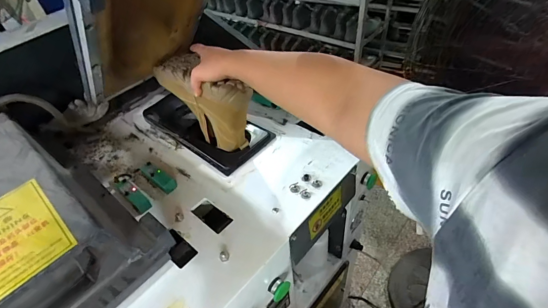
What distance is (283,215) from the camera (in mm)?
538

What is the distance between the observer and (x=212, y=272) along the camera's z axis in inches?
18.57

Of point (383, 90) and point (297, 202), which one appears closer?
point (383, 90)

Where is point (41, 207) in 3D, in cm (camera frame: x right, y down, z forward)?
(-32.5, 7.5, 41.3)

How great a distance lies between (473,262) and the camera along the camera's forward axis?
0.763 ft

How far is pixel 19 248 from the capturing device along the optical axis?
0.371 m

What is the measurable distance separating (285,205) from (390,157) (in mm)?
271

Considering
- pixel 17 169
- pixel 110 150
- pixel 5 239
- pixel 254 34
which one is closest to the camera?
pixel 5 239

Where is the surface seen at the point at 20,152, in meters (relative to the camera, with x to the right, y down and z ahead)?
(-0.438, -0.002, 0.512)

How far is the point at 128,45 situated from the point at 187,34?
146 mm

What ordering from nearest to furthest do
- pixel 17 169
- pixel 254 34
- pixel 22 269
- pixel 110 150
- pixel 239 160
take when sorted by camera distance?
pixel 22 269
pixel 17 169
pixel 239 160
pixel 110 150
pixel 254 34

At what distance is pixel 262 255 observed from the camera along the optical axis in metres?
0.487

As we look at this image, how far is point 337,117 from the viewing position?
0.398 m

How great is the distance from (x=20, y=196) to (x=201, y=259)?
0.931 feet

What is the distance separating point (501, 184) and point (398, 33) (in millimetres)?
2307

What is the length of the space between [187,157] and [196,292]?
11.87 inches

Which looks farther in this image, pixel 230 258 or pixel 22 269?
pixel 230 258

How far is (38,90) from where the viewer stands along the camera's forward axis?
2.607ft

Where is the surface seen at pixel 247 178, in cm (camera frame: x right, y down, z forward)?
(-5.3, 4.9, 60.4)

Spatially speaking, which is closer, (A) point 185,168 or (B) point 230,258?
(B) point 230,258

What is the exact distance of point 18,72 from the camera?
2.503ft

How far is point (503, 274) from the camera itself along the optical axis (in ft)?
0.670

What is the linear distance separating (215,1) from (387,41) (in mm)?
1329
